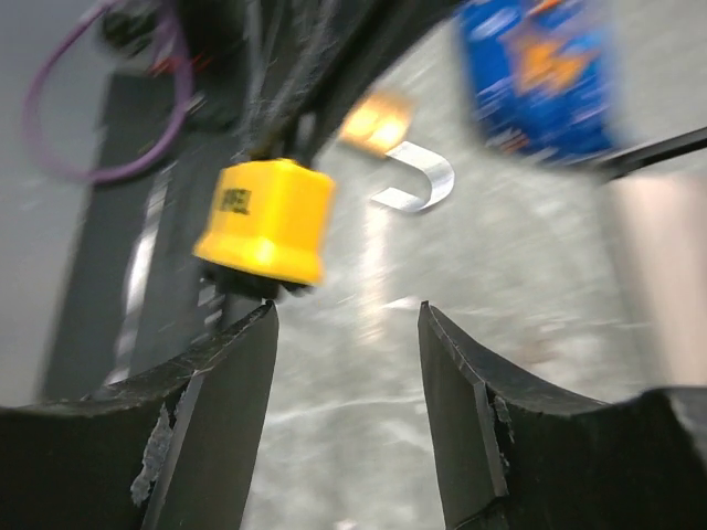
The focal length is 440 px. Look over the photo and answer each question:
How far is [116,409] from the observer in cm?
6.4

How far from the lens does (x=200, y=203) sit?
1.229ft

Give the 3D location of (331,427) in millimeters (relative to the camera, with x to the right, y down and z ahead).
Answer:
(-23, 129, 339)

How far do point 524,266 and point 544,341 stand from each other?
71 mm

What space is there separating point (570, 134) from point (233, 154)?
332 mm

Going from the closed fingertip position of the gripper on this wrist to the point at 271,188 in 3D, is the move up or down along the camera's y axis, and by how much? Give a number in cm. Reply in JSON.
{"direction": "up", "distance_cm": 4.0}

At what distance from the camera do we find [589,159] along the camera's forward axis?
440 millimetres

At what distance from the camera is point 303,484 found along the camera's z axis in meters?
0.323

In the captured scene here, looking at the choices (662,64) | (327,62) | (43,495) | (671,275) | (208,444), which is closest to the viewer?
(43,495)

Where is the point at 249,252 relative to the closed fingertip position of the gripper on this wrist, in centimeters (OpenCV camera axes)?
(-2.6, -2.1, -2.8)

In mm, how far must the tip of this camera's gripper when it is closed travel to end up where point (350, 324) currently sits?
219

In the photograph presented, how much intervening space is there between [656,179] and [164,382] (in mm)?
496

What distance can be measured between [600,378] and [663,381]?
0.060 m

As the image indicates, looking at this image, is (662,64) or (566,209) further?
(662,64)

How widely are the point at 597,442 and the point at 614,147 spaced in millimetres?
472

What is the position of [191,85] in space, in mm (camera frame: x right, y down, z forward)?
(-158, -165, 402)

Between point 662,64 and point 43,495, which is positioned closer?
point 43,495

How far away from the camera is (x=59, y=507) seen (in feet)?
0.170

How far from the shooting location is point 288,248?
12.6cm

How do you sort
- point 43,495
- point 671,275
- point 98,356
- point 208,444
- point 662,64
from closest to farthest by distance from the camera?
point 43,495, point 208,444, point 98,356, point 671,275, point 662,64

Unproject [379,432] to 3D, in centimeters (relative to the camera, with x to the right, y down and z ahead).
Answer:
(1.4, 13.4, 34.3)

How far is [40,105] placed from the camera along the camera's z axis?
37.6 cm

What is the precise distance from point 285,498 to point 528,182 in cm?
36.1

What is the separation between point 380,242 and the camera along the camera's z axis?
39.3cm

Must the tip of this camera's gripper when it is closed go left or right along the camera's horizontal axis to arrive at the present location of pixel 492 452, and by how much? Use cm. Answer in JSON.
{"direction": "right", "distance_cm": 2.4}

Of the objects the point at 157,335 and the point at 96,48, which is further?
the point at 96,48

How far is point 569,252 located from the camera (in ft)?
1.383
